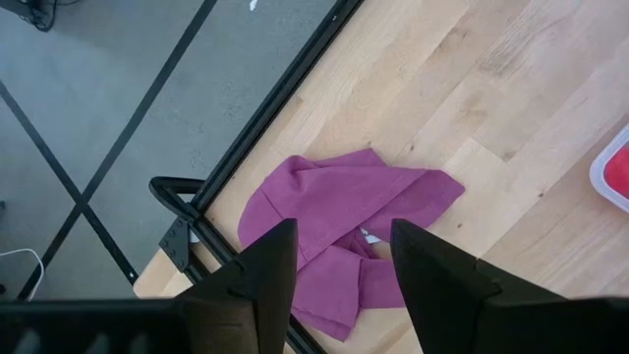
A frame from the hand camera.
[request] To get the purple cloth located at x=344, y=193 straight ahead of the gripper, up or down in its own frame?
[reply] To aim directly at the purple cloth located at x=344, y=193, the end effector must shift, in its own frame, down.
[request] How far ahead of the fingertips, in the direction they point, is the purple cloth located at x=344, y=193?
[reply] The approach-axis offset between the TCP and the purple cloth located at x=344, y=193 is 0.243 m.
